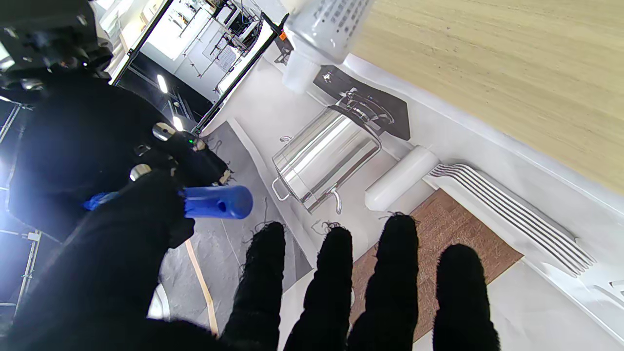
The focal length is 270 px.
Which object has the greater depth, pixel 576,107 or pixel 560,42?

pixel 576,107

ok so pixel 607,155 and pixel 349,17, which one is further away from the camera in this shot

pixel 607,155

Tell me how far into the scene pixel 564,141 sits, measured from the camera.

34.8 centimeters

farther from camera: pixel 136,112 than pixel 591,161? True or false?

false

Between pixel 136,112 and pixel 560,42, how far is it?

36.8 centimeters

